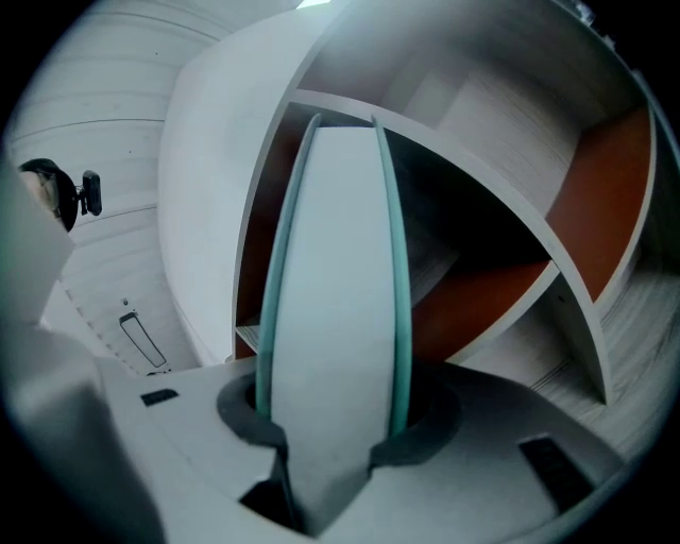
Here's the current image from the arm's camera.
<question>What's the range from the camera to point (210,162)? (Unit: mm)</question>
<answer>334 mm</answer>
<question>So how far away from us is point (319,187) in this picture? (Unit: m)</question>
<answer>0.077 m</answer>
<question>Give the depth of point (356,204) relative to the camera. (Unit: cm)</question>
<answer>7.4 cm</answer>
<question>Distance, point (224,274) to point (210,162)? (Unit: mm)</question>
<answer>344 mm</answer>
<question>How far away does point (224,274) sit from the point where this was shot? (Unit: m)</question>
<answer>0.444 m</answer>
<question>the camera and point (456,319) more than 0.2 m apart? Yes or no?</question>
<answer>No</answer>
